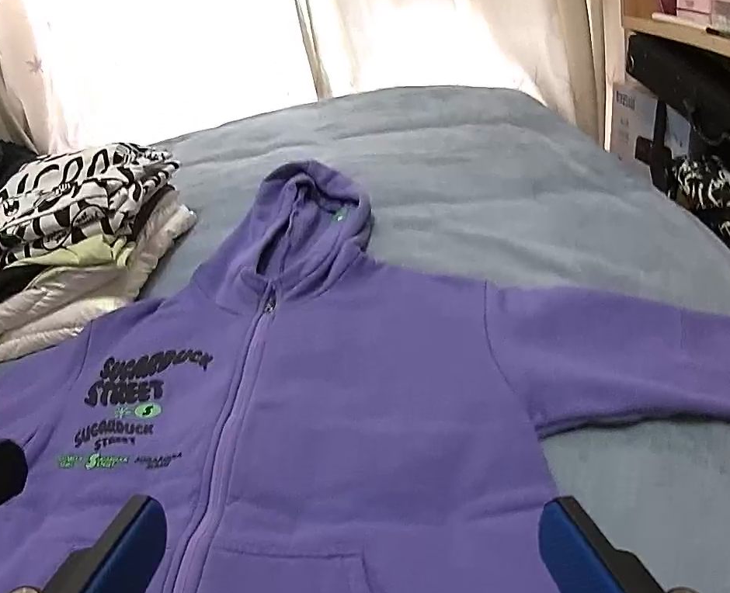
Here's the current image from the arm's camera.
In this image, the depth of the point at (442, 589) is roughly 24.2 centimetres.
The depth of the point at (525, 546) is 25.8 centimetres.
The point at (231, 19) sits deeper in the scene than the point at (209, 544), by 91.5 centimetres.
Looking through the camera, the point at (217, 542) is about 28.8 centimetres away.
